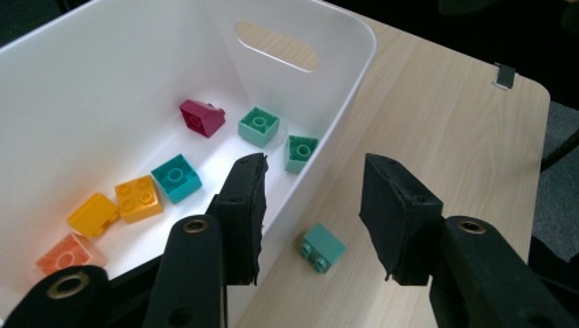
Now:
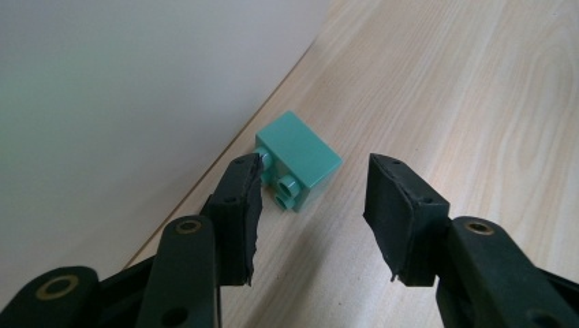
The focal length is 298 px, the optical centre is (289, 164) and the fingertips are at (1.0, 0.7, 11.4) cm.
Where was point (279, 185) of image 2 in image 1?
[315, 261]
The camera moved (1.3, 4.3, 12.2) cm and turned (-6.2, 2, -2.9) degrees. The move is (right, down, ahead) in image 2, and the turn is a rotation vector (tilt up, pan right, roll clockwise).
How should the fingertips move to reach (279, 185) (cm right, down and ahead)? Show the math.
In image 1: (315, 261)
Lens distortion: too large to triangulate
Estimated depth: about 11.8 cm
Right of the camera = (x - centre x) * depth / focal length = (279 - 289) * 11.8 / 298 = -0.4 cm
Down from the camera = (y - centre y) * depth / focal length = (185 - 164) * 11.8 / 298 = 0.8 cm
Offset = (right, down, depth) - fingertips = (-0.4, 0.8, 11.8) - (1.0, 0.7, 11.4) = (-1.4, 0.1, 0.4) cm
Between the fingers? yes
